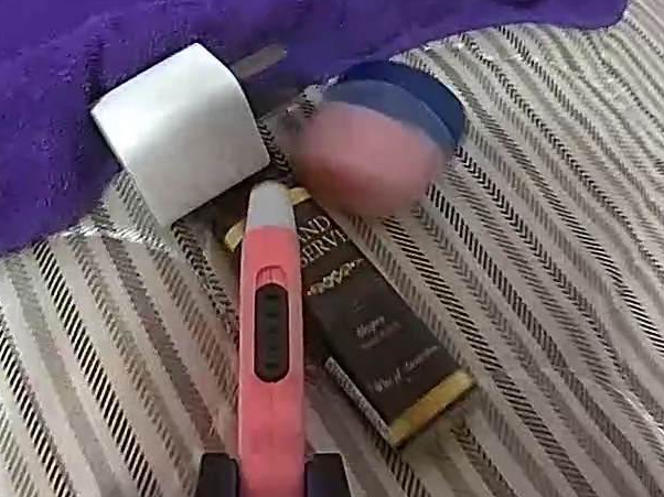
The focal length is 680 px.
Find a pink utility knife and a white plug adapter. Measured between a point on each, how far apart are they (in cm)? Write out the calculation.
Pink utility knife: at (268, 353), depth ~ 12.1 cm
White plug adapter: at (184, 132), depth ~ 13.3 cm
Offset across the image ~ 4.6 cm
Depth offset = 13.3 - 12.1 = 1.2 cm
Total distance = sqrt(offset across the image**2 + depth offset**2) = sqrt(4.6**2 + 1.2**2) = 4.8 cm
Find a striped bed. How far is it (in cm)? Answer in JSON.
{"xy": [608, 222], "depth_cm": 17.2}
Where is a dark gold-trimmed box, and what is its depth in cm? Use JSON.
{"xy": [367, 331], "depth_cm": 14.0}
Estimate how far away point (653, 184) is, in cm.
18.1
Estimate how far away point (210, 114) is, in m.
0.133
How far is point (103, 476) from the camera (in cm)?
13.1
